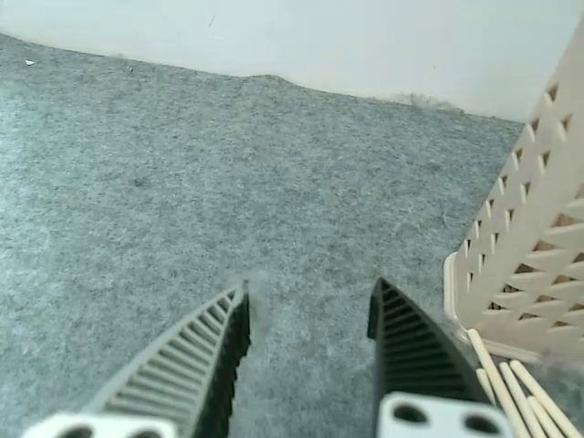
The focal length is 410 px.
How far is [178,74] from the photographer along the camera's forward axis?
36.5 centimetres

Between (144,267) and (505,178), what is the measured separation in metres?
0.200

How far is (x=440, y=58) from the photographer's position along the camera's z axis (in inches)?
14.32

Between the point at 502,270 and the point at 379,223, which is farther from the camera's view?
the point at 379,223

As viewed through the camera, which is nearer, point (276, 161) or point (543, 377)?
point (543, 377)

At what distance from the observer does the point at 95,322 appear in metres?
0.220

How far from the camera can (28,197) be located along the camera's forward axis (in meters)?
0.268

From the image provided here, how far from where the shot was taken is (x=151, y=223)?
0.875ft

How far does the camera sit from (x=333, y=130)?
1.129ft

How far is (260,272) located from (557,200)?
0.155 m

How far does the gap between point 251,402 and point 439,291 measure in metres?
0.135

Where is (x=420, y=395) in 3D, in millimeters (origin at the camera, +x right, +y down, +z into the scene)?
(26, 34, 80)

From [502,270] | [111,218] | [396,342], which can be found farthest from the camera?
[111,218]

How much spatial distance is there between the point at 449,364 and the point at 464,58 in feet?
1.121

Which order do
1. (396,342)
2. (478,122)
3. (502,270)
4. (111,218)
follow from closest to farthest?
(396,342) → (502,270) → (111,218) → (478,122)

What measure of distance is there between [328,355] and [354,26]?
0.274 meters

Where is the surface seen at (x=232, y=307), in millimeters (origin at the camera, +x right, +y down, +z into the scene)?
(-14, 24, 111)

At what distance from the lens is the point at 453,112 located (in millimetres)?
379

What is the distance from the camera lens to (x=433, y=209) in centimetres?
30.4

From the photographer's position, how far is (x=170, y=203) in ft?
0.914

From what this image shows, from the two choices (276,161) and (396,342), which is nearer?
(396,342)

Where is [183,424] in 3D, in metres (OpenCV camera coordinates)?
(-0.018, 0.038, 0.076)

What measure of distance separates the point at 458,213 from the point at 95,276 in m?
0.246
